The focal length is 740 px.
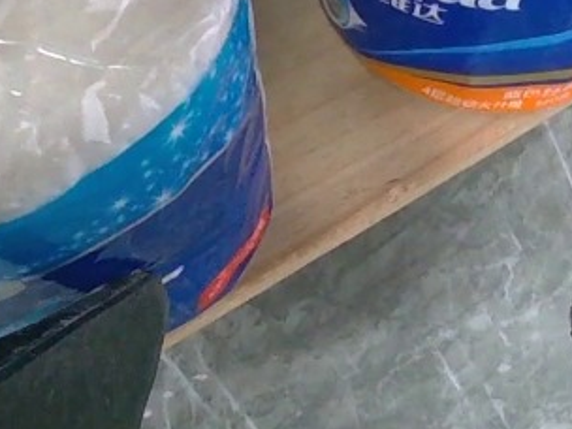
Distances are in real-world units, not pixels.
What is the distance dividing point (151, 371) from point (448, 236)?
15.6cm

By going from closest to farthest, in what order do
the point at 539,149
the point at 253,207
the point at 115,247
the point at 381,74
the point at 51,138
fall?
the point at 51,138 → the point at 115,247 → the point at 253,207 → the point at 381,74 → the point at 539,149

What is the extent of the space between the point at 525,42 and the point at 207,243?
0.306 feet

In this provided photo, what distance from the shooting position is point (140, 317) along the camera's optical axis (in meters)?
0.143

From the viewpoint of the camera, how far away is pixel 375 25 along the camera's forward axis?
0.662 feet

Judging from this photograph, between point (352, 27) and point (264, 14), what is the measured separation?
31 millimetres

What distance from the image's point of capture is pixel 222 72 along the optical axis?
121 millimetres

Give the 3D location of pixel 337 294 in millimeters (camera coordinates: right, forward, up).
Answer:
(19, 271, -29)

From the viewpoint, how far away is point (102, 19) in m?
0.112

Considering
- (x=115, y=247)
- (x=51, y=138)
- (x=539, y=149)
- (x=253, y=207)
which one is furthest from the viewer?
(x=539, y=149)

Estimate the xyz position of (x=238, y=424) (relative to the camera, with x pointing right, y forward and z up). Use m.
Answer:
(-0.016, 0.257, -0.072)

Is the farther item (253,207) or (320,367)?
(320,367)

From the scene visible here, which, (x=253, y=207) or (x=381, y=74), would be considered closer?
(x=253, y=207)

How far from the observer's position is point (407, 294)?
10.68 inches

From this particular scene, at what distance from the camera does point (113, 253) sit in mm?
136

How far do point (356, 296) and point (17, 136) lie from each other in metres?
0.179

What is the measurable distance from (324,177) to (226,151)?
0.253 feet

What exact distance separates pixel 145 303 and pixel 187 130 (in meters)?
0.041

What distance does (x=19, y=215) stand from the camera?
11.3cm

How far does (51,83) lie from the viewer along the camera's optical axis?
109 mm

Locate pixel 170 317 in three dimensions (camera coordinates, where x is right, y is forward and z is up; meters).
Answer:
(-0.027, 0.182, -0.024)

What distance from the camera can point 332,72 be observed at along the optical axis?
22.4cm

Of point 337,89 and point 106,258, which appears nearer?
point 106,258
